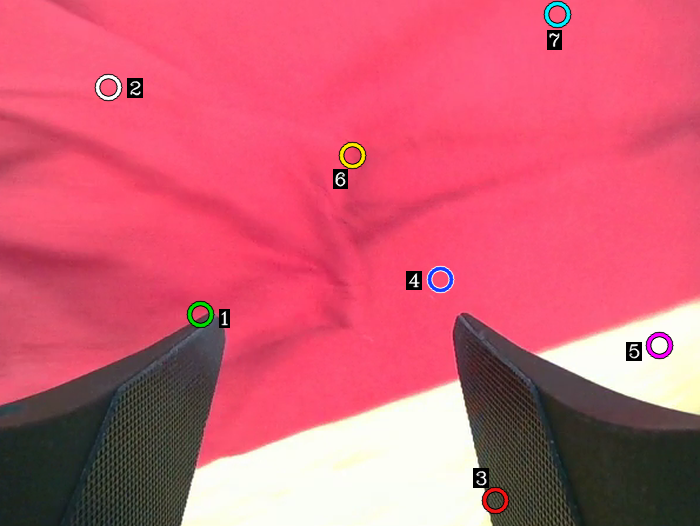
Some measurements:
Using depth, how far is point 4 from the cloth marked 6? 94 millimetres
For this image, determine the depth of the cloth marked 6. 264 millimetres
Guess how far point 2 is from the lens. 232 millimetres
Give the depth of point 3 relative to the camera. 108 millimetres
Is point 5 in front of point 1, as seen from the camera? no
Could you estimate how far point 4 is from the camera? 290 millimetres
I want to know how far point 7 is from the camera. 284 millimetres
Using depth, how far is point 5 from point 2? 403 millimetres
